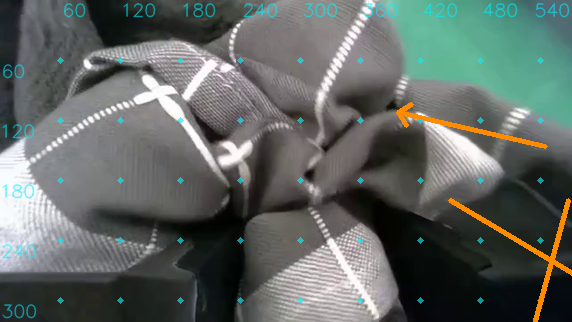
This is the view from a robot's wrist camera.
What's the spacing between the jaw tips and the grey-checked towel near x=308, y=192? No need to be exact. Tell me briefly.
About 1 in.
